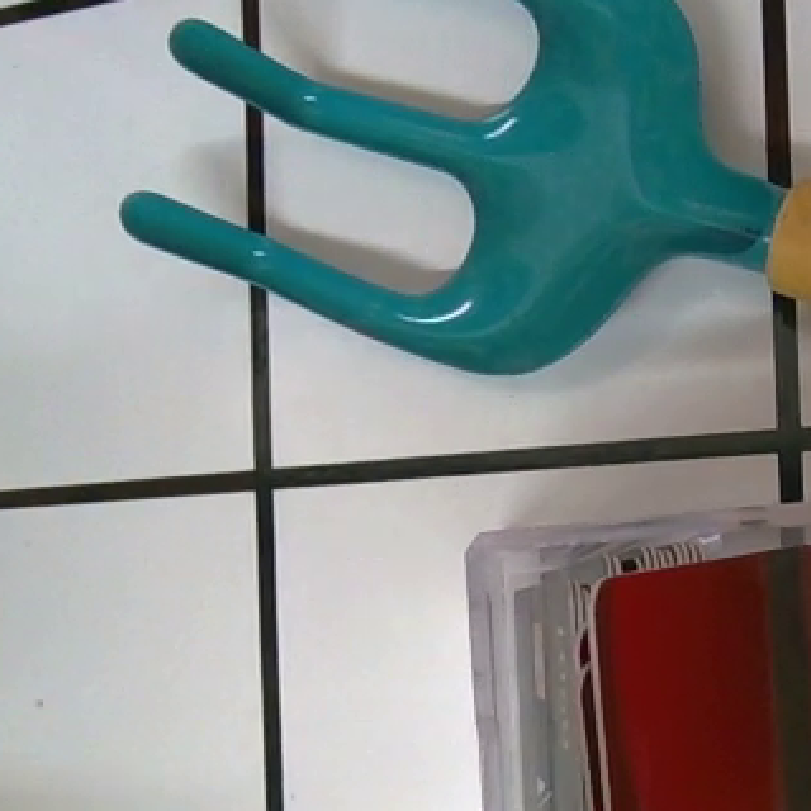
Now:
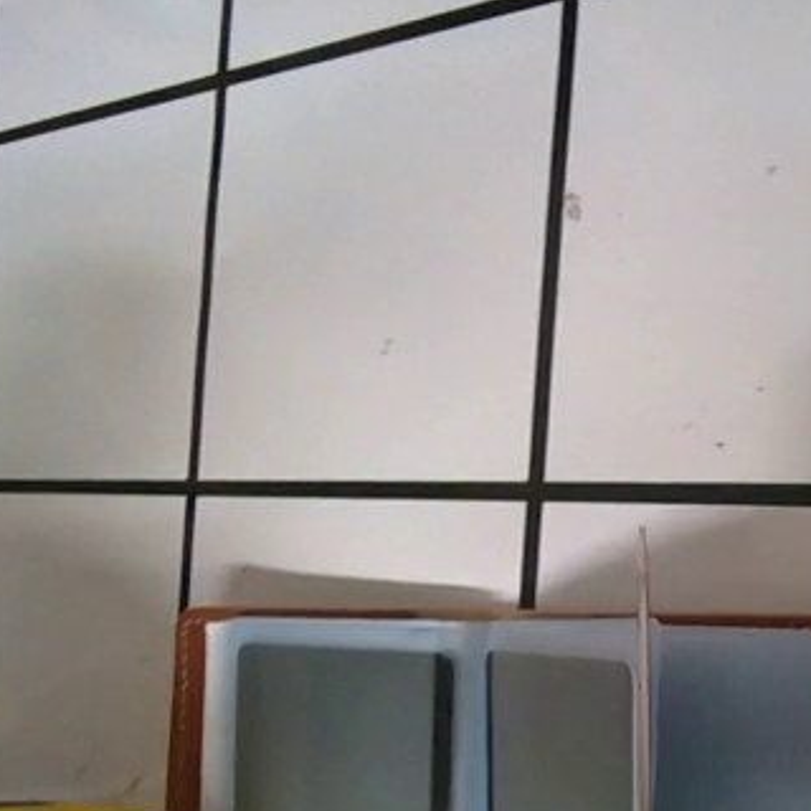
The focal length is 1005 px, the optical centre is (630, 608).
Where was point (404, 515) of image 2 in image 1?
out of view
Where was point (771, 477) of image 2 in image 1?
out of view
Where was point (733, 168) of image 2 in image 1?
[11, 698]
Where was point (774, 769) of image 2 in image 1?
out of view
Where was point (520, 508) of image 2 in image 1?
out of view
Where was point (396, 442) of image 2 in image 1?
out of view
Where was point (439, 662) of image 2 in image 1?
out of view
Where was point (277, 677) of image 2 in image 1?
out of view
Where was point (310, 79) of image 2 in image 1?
out of view
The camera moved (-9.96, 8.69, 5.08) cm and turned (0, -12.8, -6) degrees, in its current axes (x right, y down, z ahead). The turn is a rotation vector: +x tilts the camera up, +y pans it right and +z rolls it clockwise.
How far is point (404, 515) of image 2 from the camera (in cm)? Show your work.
In image 1: out of view, so can't triangulate
Depth ~ 21.2 cm
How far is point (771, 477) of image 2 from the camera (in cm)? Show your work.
In image 1: out of view, so can't triangulate
Depth ~ 17.4 cm
